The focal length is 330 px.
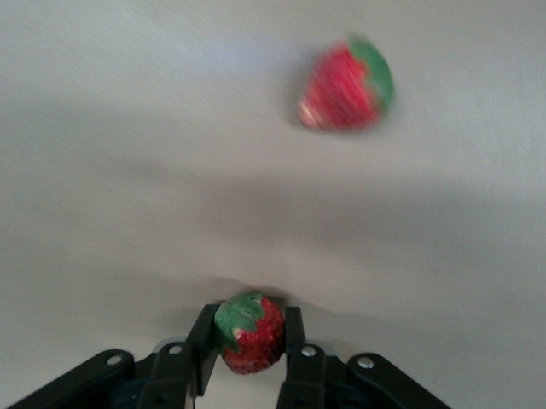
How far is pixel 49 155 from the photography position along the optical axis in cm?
14.5

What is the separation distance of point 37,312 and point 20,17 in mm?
134

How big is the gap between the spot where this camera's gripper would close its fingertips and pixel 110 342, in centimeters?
7.4

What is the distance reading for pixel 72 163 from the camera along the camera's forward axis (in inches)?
5.72

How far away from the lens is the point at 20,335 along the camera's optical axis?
0.167 m

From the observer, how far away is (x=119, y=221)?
15.2 centimetres

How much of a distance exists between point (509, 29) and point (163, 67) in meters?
0.140

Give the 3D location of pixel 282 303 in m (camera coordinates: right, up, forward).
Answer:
(0.004, -0.048, 0.161)

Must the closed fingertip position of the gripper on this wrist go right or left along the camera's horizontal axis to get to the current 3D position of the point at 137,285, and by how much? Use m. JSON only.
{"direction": "left", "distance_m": 0.056}

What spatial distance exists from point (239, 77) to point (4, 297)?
0.513 ft

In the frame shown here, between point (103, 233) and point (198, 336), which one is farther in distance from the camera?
point (103, 233)

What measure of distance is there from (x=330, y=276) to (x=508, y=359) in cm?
10.3

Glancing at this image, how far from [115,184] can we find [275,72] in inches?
3.38

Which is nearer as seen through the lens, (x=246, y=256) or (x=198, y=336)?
(x=198, y=336)

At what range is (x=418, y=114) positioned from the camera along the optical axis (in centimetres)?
13.9

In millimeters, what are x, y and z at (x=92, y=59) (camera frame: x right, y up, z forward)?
(-75, 61, 135)

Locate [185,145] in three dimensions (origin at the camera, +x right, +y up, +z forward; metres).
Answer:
(-0.039, 0.026, 0.143)

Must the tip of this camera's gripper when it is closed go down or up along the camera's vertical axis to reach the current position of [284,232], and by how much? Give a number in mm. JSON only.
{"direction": "up", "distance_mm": 48}

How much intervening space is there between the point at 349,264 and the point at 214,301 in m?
0.068

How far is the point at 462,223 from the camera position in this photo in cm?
15.0

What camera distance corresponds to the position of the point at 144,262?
15.6 cm

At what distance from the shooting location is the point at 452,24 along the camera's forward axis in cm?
13.0

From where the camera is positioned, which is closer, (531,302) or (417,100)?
(417,100)

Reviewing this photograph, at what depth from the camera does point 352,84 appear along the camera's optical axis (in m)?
0.113

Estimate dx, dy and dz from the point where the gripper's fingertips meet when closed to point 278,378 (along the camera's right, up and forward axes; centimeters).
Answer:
(1.3, -3.1, 0.8)
